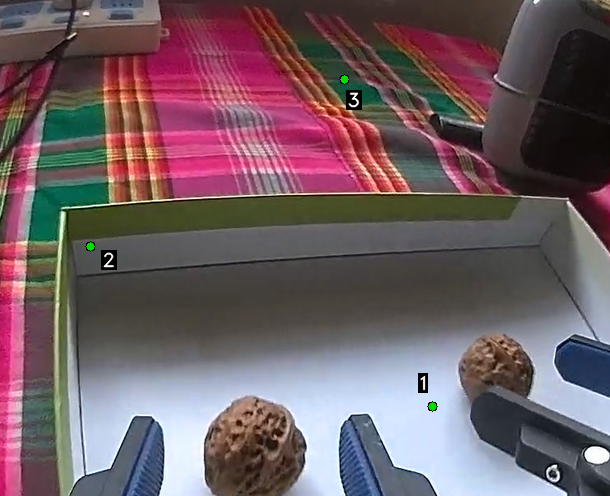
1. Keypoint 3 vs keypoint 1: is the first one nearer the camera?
No
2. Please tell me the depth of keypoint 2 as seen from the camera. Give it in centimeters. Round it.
Roughly 17 centimeters.
